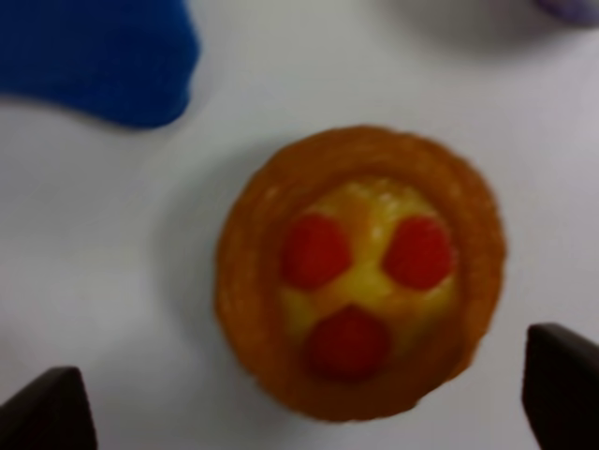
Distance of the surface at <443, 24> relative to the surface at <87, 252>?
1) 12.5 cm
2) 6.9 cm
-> 1
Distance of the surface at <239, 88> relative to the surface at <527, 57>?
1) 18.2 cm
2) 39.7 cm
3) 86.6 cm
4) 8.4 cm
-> 4
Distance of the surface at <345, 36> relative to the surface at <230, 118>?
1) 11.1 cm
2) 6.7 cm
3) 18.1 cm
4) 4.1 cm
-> 4
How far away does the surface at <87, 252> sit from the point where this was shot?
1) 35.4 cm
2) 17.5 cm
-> 2
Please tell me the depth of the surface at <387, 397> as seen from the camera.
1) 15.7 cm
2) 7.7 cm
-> 1
